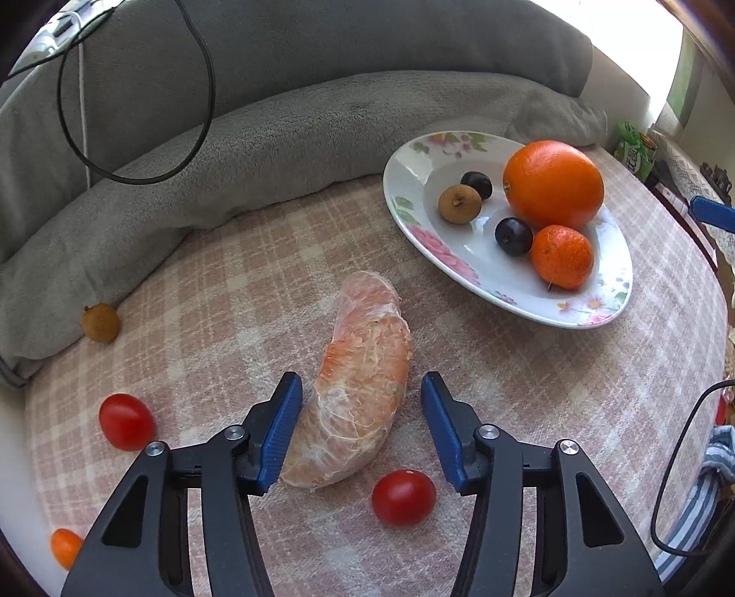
[INFO] the surface at <166, 310> depth from viewpoint (inches): 5.8
[INFO] the surface at <291, 377>/the surface at <551, 218> farther from lens: surface at <551, 218>
[INFO] lens-to-surface at <248, 122> distance (inches): 5.5
[INFO] depth to the surface at <548, 286> (inches): 5.4
[INFO] the surface at <477, 100> depth (from camera) (inches): 7.7
[INFO] camera range to the surface at <500, 286> (inches): 5.0
